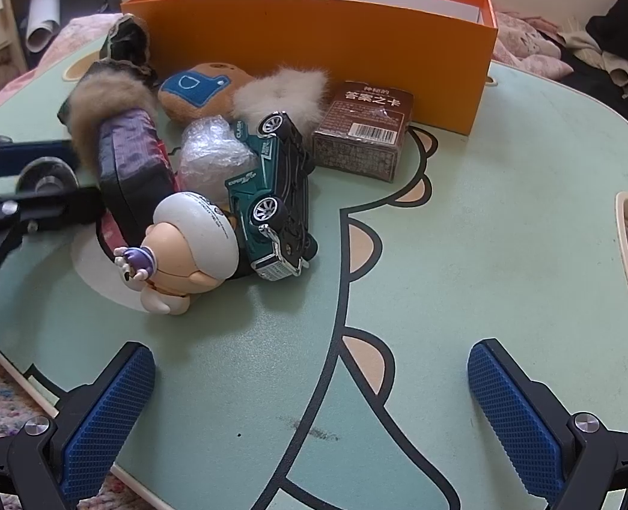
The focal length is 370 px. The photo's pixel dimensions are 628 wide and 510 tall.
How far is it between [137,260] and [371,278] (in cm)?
8.1

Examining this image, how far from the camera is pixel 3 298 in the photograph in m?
0.124

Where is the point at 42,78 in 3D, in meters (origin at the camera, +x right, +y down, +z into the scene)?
(-0.288, -0.182, 0.281)

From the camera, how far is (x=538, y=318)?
0.401 feet

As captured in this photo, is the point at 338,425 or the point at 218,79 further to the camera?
the point at 218,79

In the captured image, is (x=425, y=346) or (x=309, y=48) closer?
(x=425, y=346)

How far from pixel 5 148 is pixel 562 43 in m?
1.331

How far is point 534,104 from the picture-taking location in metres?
0.223

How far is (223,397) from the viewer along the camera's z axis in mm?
107

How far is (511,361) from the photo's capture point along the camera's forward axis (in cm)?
9.0

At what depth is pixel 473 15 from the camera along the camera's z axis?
0.730ft

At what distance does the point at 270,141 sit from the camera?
13.2 centimetres

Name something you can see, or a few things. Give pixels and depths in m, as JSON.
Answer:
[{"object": "green toy car", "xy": [276, 196], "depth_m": 0.119}, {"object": "small white-capped figurine", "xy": [186, 250], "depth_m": 0.107}, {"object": "crinkled plastic wrap", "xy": [212, 150], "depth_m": 0.136}, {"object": "white fur puff", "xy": [279, 90], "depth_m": 0.172}, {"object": "mint-green bench", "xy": [521, 214], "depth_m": 0.156}, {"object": "orange box", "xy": [342, 57], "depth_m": 0.178}]

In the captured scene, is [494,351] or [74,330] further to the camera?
[74,330]

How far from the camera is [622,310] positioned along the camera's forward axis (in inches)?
4.77

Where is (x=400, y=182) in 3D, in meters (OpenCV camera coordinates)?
(0.040, -0.034, 0.168)

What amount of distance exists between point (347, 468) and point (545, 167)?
18.6cm

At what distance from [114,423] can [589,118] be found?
0.339 metres
